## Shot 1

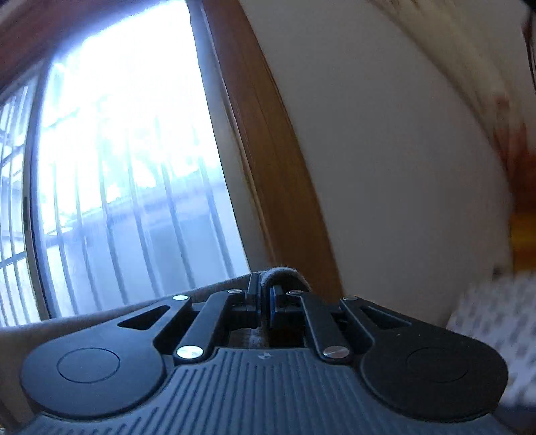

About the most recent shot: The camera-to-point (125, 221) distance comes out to 594 millimetres.
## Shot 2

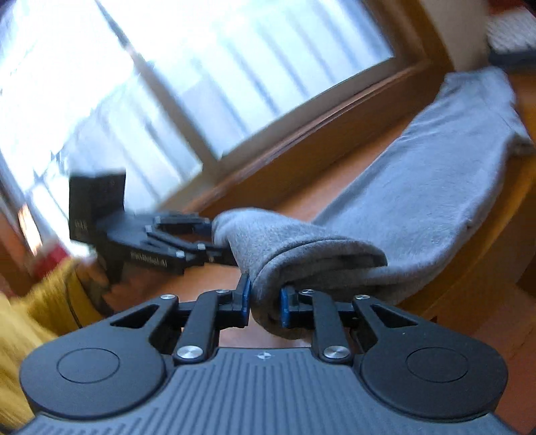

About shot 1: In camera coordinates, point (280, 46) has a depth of 487 millimetres.
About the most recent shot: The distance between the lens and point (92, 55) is 452 millimetres.
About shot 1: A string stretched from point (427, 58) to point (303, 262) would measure 713 millimetres.
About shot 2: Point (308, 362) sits 56 millimetres from the camera.
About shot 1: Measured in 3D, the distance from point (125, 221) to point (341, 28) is 796 millimetres.
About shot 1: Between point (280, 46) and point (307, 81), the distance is 128 millimetres.
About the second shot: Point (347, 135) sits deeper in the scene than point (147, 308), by 438 millimetres.
